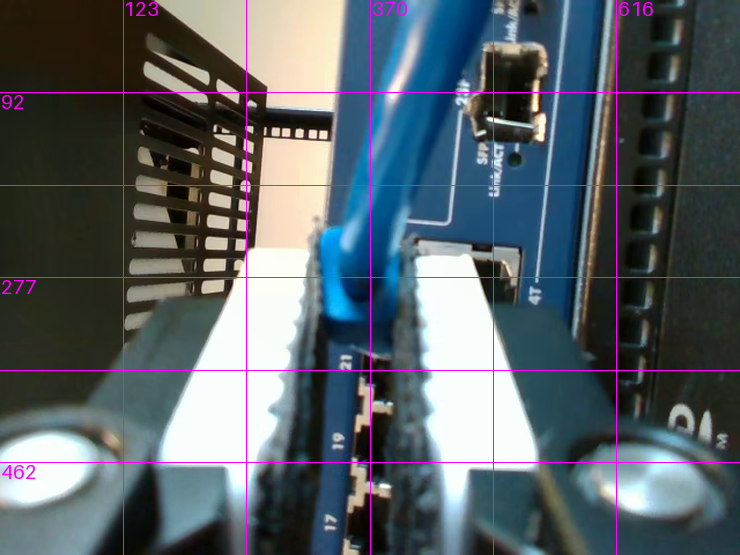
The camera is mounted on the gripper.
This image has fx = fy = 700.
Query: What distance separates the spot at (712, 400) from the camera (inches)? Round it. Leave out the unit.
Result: 4
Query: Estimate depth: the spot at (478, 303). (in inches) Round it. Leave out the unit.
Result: 4
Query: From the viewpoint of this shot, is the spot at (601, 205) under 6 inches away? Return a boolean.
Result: True
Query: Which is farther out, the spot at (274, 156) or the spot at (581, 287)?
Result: spot at (274, 156)
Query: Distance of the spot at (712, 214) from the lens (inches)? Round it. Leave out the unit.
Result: 4
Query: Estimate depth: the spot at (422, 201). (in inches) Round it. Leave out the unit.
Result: 5
